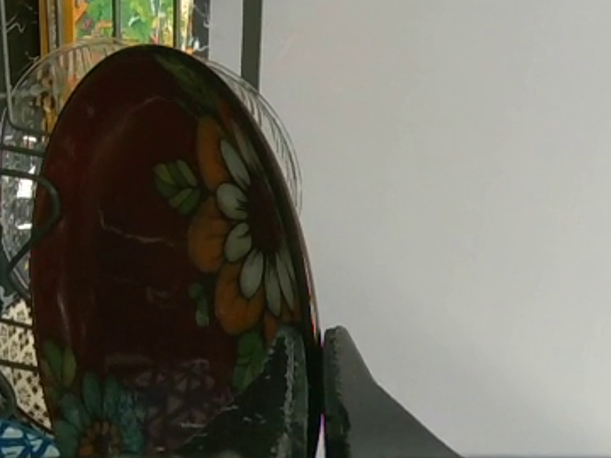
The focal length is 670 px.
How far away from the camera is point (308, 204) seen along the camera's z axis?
0.57 meters

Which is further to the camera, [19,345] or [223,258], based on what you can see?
[19,345]

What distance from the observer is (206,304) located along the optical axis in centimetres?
18.4

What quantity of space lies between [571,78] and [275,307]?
0.40 m

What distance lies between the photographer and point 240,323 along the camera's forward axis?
175mm

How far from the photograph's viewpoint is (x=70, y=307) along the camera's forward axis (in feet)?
0.70

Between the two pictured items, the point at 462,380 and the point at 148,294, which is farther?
the point at 462,380

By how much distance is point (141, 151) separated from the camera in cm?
19.1

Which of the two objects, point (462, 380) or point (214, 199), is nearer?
point (214, 199)

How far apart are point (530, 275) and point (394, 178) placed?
0.443 ft

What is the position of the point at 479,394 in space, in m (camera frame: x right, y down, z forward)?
(0.154, 0.146, 0.579)

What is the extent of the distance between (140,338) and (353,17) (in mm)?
377

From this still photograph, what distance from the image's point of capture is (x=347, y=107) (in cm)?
53.4

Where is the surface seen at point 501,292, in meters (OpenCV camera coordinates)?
(0.162, 0.053, 0.544)

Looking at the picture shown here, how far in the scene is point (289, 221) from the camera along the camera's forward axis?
0.473ft

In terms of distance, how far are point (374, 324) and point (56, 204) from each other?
41.3cm

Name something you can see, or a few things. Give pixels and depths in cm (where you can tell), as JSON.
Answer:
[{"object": "clear bowl", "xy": [29, 136]}, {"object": "beige patterned bowl", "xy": [19, 341], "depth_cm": 34.4}, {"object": "red floral bowl", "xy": [155, 272], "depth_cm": 19.5}]

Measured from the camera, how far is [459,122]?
1.681 ft
